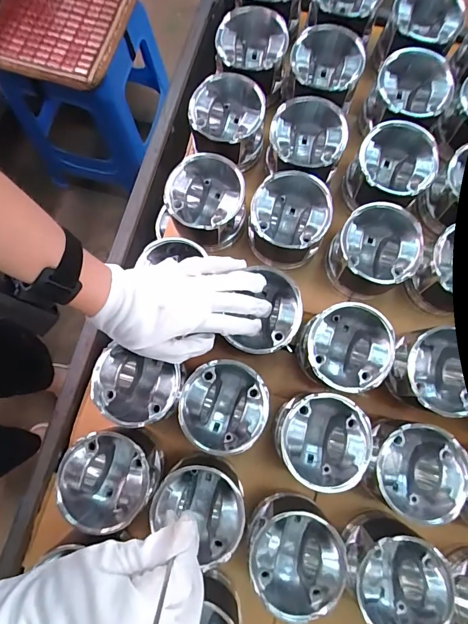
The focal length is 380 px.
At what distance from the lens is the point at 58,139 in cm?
120.5

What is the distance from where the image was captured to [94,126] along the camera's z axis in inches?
44.94

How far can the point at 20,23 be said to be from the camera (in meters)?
0.807

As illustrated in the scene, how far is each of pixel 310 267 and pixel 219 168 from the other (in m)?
0.170

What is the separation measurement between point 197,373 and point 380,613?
303 mm

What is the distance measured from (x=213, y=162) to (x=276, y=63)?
14.6 cm

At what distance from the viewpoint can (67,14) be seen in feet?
2.704

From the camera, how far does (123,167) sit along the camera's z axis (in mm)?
1088

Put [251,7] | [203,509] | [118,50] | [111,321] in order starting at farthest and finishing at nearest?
1. [118,50]
2. [251,7]
3. [203,509]
4. [111,321]

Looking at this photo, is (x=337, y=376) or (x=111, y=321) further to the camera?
(x=337, y=376)

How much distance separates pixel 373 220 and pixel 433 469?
281 millimetres

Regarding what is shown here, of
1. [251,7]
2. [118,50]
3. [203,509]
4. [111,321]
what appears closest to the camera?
[111,321]

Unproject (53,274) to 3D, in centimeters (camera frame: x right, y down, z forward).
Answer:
(-14.6, -3.0, 30.9)

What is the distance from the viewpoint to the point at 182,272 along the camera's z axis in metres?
0.399

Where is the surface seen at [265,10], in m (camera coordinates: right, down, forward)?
(0.040, -0.381, 0.480)

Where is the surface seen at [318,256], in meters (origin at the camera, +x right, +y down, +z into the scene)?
(0.111, -0.073, 0.500)

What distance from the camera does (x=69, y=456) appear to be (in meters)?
0.383

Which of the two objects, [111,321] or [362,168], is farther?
[362,168]

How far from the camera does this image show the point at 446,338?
17.21 inches

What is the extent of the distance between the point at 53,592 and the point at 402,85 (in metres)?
0.625

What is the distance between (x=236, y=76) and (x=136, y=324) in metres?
0.327

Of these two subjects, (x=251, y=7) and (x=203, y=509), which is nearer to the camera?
(x=203, y=509)

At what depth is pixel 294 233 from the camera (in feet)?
1.561
